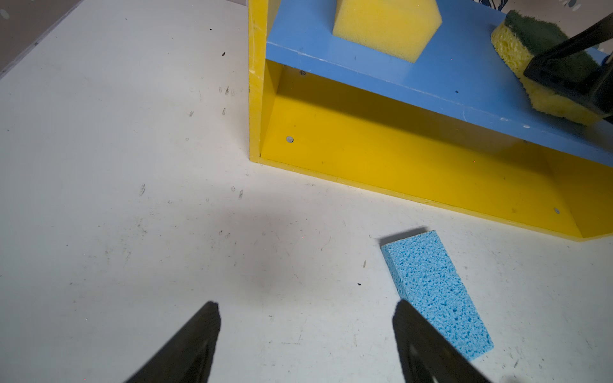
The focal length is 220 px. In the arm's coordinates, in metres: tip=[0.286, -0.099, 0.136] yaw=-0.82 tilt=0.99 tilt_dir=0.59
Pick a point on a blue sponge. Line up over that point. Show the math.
Blue sponge: pixel (424, 274)
Where the gripper would land: (273, 311)
Offset right in the picture ≈ 0.162 m
Offset up in the picture ≈ 0.033 m
Picture right, in the arm's axes = (cos(yaw), sin(yaw)) = (cos(-0.82), sin(-0.82)) = (0.682, -0.731)
Picture up, in the arm's axes = (-sin(yaw), cos(yaw)) = (0.731, 0.682)
Move = offset right * picture right + offset up * picture up = 0.162 * (0.682, -0.731) + 0.033 * (0.731, 0.682) = (0.135, -0.096) m
Target = tip + move = (0.286, -0.099) + (0.135, -0.096) = (0.421, -0.195) m
Length of the move = sqrt(0.135^2 + (-0.096)^2) = 0.166 m
Already lined up (within 0.02 m)? 0.166 >= 0.02, so no
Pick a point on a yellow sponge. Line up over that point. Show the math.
Yellow sponge: pixel (394, 27)
Where the gripper would land: (273, 311)
Offset right in the picture ≈ 0.059 m
Offset up in the picture ≈ 0.168 m
Picture right, in the arm's axes = (cos(yaw), sin(yaw)) = (cos(-0.82), sin(-0.82)) = (0.682, -0.731)
Picture up, in the arm's axes = (-sin(yaw), cos(yaw)) = (0.731, 0.682)
Move = offset right * picture right + offset up * picture up = 0.059 * (0.682, -0.731) + 0.168 * (0.731, 0.682) = (0.163, 0.071) m
Target = tip + move = (0.286, -0.099) + (0.163, 0.071) = (0.449, -0.028) m
Length of the move = sqrt(0.163^2 + 0.071^2) = 0.178 m
Already lined up (within 0.02 m)? 0.178 >= 0.02, so no
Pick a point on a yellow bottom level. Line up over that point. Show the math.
Yellow bottom level: pixel (373, 142)
Where the gripper would land: (273, 311)
Offset right in the picture ≈ 0.129 m
Offset up in the picture ≈ 0.200 m
Picture right, in the arm's axes = (cos(yaw), sin(yaw)) = (cos(-0.82), sin(-0.82)) = (0.682, -0.731)
Picture up, in the arm's axes = (-sin(yaw), cos(yaw)) = (0.731, 0.682)
Move = offset right * picture right + offset up * picture up = 0.129 * (0.682, -0.731) + 0.200 * (0.731, 0.682) = (0.234, 0.042) m
Target = tip + move = (0.286, -0.099) + (0.234, 0.042) = (0.520, -0.057) m
Length of the move = sqrt(0.234^2 + 0.042^2) = 0.238 m
Already lined up (within 0.02 m)? 0.238 >= 0.02, so no
